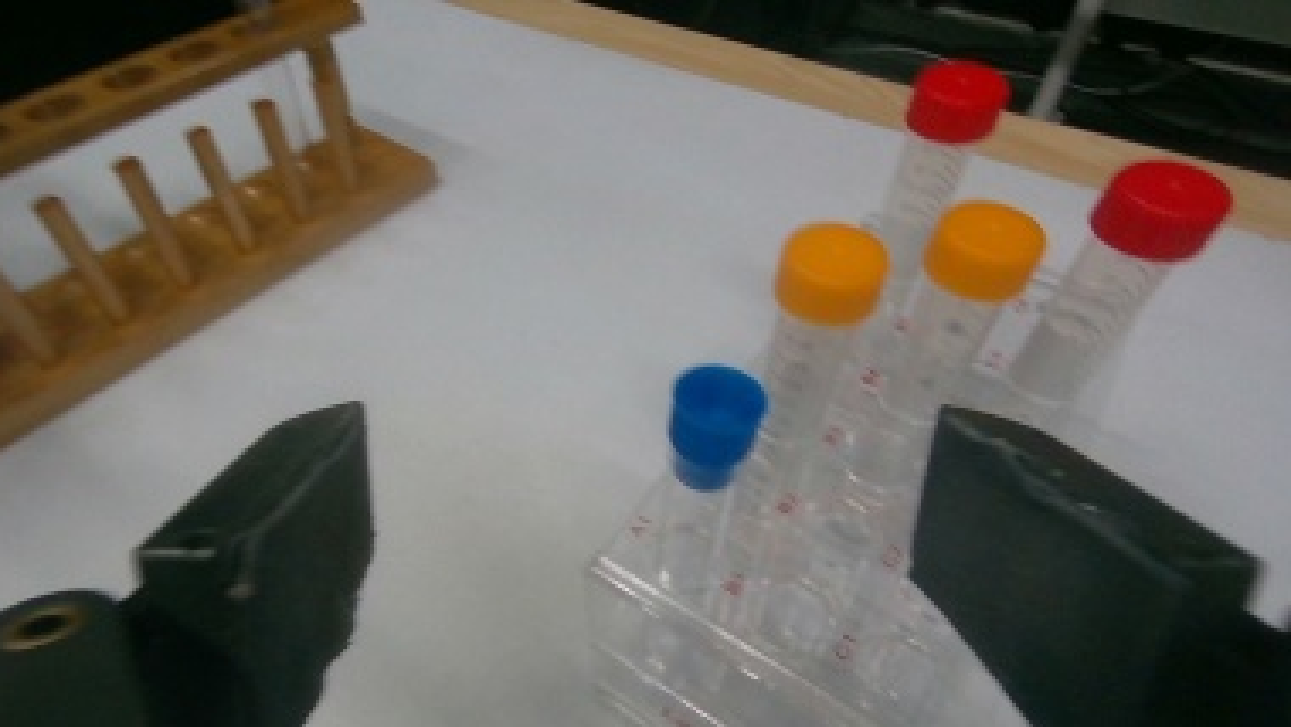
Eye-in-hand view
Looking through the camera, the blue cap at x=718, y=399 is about 12.7 cm away.
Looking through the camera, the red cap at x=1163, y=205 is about 14.2 cm away.
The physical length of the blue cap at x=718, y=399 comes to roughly 2.3 cm.
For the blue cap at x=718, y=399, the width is 1.4 cm.
